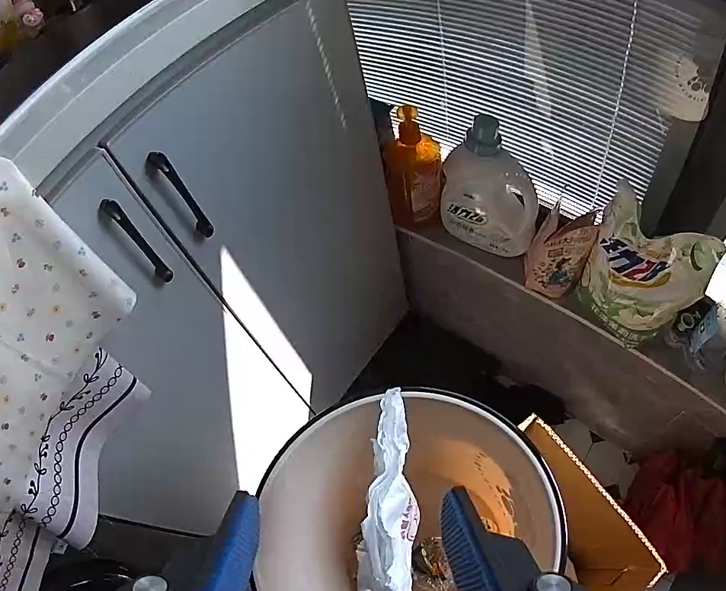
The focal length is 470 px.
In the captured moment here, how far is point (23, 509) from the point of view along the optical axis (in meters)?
0.323

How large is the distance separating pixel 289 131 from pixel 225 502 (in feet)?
2.116

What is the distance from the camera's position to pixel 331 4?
466 millimetres

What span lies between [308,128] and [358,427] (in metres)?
0.360

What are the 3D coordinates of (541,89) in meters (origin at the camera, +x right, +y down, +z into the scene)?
(0.249, -0.300, 0.586)

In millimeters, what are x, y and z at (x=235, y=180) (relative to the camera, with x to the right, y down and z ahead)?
(-136, -128, 486)

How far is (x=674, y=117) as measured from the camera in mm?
472

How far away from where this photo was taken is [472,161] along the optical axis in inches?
26.66

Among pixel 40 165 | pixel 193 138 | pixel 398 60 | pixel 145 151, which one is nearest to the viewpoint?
pixel 40 165

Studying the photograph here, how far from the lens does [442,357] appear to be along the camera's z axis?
107.7cm

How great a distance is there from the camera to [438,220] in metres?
0.843

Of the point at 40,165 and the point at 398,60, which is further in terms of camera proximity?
the point at 398,60

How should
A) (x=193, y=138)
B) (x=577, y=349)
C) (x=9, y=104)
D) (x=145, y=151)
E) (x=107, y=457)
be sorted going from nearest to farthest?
1. (x=145, y=151)
2. (x=193, y=138)
3. (x=107, y=457)
4. (x=9, y=104)
5. (x=577, y=349)

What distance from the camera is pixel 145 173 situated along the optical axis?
38.8 centimetres

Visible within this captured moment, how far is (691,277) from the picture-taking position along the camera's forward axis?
51.9cm

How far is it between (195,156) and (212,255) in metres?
0.123

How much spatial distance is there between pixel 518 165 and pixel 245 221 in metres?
0.406

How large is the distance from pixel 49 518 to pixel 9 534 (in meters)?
0.070

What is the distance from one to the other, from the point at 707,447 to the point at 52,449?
101.2cm

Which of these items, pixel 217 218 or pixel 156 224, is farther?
pixel 217 218

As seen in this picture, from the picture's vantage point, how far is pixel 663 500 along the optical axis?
664 millimetres

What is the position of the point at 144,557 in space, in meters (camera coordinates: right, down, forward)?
(-0.364, 0.419, 0.621)

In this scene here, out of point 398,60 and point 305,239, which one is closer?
point 305,239
